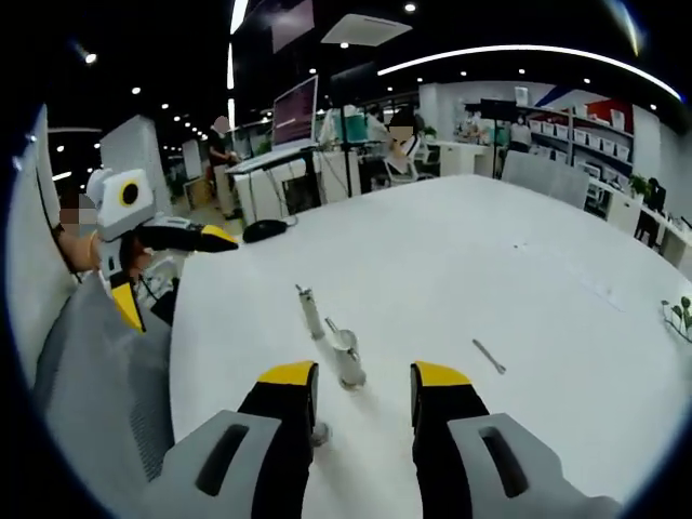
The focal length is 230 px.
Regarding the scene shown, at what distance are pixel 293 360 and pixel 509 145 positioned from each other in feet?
15.177

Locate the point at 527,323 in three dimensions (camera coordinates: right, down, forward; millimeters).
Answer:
(206, 72, 217)

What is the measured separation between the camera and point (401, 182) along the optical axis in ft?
7.603

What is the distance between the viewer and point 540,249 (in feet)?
1.153

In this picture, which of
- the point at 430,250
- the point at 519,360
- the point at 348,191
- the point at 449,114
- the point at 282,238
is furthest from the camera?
the point at 449,114

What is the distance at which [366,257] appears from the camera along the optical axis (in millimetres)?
381

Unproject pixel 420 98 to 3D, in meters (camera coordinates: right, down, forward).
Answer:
(1.610, -4.255, 4.623)

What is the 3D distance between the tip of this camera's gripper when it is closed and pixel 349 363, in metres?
0.045

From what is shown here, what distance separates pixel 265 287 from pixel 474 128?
4.924m

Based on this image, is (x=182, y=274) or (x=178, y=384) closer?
(x=178, y=384)

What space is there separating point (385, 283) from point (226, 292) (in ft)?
0.837

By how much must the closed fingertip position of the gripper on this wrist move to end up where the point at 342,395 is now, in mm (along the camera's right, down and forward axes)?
(-18, 56, 58)

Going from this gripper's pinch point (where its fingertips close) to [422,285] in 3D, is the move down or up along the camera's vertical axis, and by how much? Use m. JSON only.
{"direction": "up", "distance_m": 0.032}

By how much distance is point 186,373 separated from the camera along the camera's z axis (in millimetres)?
196

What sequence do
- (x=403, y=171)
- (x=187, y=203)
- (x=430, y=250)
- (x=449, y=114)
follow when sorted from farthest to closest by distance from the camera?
(x=449, y=114) → (x=187, y=203) → (x=403, y=171) → (x=430, y=250)

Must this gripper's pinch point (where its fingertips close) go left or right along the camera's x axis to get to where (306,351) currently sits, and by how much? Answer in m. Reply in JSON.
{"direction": "left", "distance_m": 0.058}

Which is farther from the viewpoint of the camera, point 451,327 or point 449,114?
point 449,114

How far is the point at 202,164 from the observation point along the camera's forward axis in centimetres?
398.2

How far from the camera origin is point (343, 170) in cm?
203.1

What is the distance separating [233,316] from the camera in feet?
0.927

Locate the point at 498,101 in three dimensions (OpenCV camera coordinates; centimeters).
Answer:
(232.9, -268.9, 250.8)

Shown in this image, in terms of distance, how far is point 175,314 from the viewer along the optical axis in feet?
0.948

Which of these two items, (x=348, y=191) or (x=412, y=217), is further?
(x=348, y=191)

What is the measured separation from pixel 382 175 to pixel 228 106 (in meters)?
4.406

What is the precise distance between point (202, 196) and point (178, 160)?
1.182 metres

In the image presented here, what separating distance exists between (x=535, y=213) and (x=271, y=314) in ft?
2.321

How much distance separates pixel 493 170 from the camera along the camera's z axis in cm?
313.7
